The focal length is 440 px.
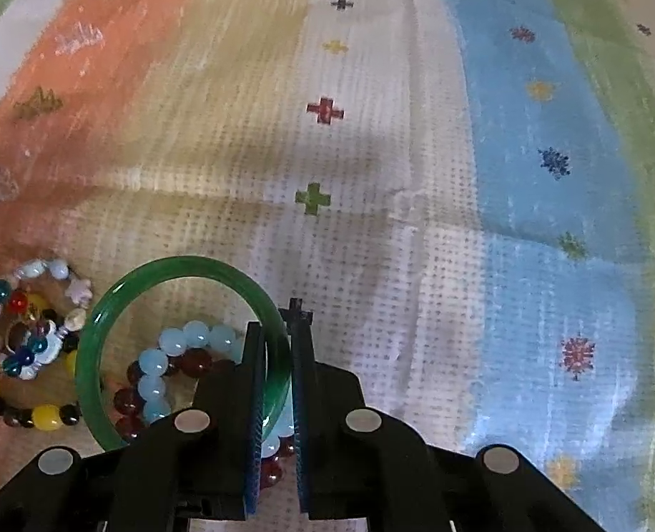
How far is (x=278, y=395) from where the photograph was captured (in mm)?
121

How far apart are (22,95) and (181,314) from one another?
20.1cm

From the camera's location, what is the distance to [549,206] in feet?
0.730

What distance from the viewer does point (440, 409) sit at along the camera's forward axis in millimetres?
178

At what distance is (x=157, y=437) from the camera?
7.2cm

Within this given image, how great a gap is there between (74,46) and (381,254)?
0.260 meters

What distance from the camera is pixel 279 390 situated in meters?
0.121

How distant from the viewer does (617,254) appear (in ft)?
0.706

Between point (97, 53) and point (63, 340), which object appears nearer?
point (63, 340)

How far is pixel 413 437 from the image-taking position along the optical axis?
7.7 centimetres

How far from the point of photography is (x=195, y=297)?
19.0 cm

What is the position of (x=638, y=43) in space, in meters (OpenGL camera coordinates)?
(0.321, 0.210, -0.316)

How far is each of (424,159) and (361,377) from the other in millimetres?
117

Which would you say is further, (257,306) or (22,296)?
(22,296)

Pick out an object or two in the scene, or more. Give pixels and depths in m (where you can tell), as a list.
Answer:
- striped bedspread [429,87]: 0.247 m
- green bangle [114,323]
- small ring [18,334]

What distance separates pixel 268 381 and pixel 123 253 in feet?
0.382

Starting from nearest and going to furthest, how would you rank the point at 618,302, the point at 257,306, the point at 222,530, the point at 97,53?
1. the point at 257,306
2. the point at 222,530
3. the point at 618,302
4. the point at 97,53

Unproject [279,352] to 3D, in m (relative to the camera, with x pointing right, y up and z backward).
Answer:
(-0.013, -0.025, -0.124)
